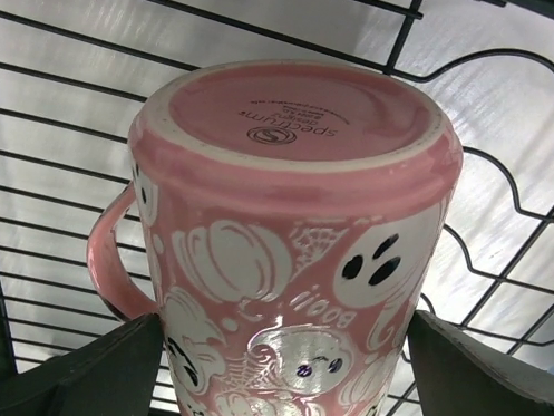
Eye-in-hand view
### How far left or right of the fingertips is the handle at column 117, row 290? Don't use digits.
Fifty-seven millimetres to the left

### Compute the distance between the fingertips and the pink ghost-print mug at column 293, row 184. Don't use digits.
Seventy-five millimetres

